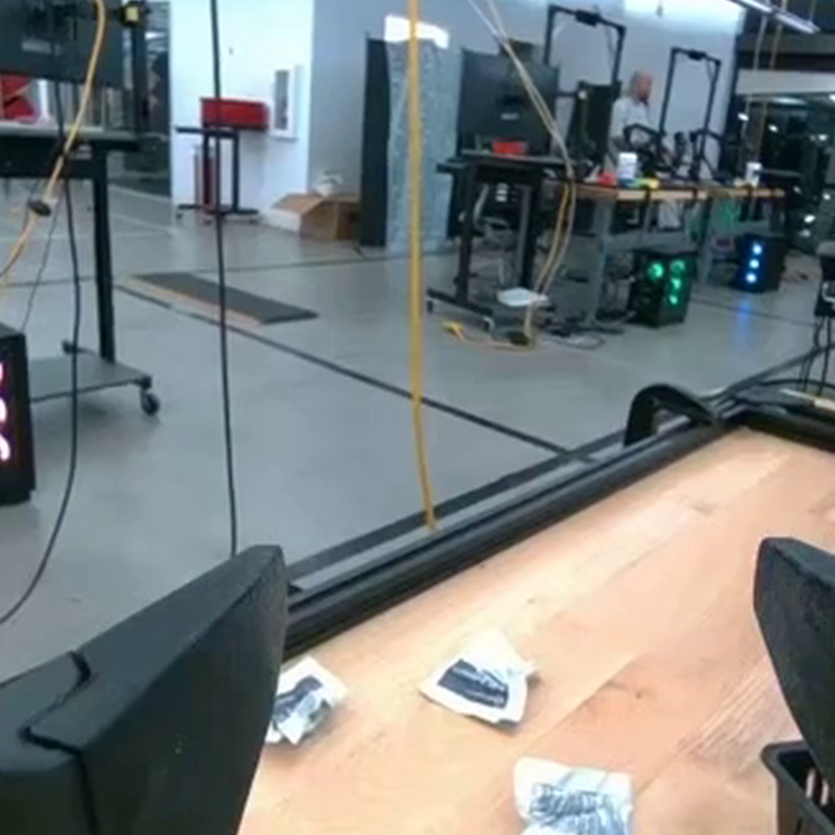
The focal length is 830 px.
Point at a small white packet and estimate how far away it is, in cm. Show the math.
Pixel: (571, 800)
Opposite edges: (521, 815), (630, 819)
Span in pixels = sqrt((630 - 521)**2 + (819 - 815)**2) = 109 px
Actual span ~ 4.2 cm
Depth = focal length * actual span / span in pixels = 830 * 4.2 / 109 = 32.0 cm
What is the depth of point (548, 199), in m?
3.889
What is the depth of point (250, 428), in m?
2.422
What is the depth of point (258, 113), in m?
4.843
